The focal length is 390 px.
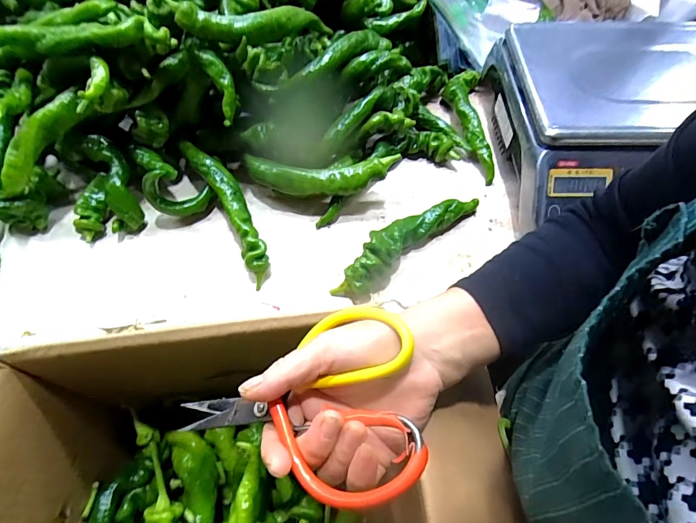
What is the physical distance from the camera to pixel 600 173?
0.459 metres

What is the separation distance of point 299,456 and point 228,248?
12.79 inches

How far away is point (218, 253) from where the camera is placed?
496mm

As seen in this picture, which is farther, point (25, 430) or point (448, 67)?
point (448, 67)

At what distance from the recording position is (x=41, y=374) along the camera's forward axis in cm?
31.3

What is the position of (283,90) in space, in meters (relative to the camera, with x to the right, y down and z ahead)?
(-0.079, -0.209, 0.474)

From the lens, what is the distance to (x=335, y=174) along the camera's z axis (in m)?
0.485

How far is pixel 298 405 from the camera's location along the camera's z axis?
26.0cm

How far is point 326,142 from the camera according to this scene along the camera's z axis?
1.667 feet

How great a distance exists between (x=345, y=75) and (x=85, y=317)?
41.8 centimetres

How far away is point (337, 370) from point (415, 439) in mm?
60

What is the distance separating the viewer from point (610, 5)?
693mm

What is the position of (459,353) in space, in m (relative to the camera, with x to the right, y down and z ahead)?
(0.075, 0.061, 0.260)

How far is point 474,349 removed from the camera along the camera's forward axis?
0.267 meters

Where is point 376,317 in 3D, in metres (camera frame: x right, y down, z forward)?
(0.019, 0.036, 0.252)

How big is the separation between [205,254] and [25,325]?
19.9 centimetres

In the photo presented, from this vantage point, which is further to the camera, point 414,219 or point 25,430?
point 414,219

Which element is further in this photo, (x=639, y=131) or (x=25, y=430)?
(x=639, y=131)

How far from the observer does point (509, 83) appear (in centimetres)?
53.5

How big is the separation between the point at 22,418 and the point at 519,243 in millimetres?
418

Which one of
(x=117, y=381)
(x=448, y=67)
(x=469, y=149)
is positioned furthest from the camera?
(x=448, y=67)

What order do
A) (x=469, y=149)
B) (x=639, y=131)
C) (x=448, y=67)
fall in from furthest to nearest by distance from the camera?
(x=448, y=67) > (x=469, y=149) > (x=639, y=131)

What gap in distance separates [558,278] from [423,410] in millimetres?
146
